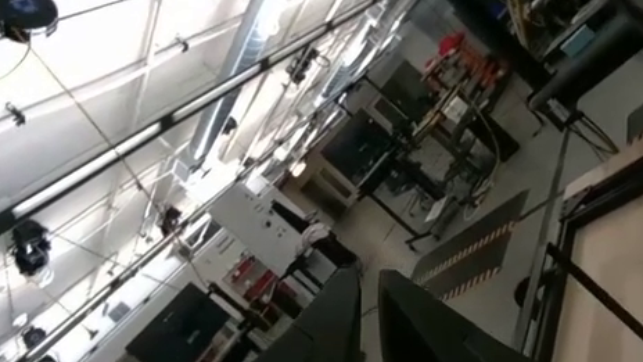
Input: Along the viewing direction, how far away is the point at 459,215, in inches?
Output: Roughly 172.2 inches from the viewpoint.
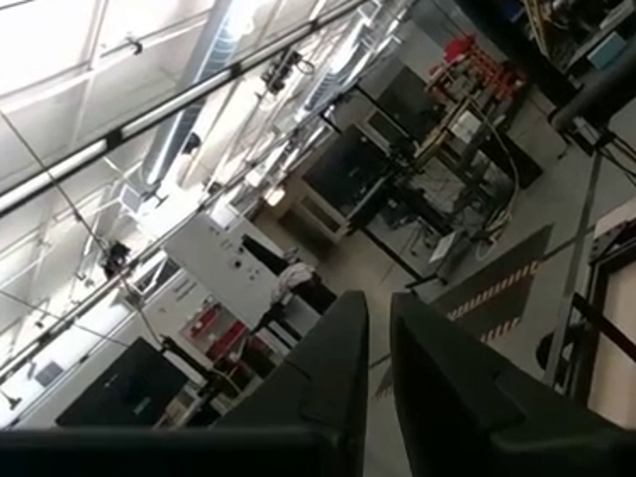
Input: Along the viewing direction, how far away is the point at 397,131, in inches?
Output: Roughly 180.3 inches from the viewpoint.
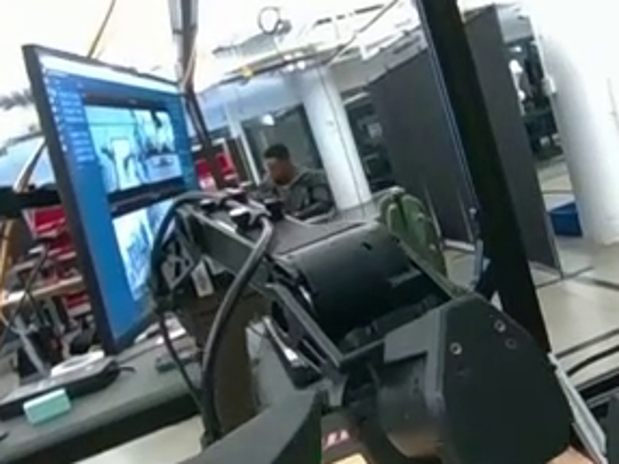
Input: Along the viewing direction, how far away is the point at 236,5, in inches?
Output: Roughly 189.0 inches from the viewpoint.
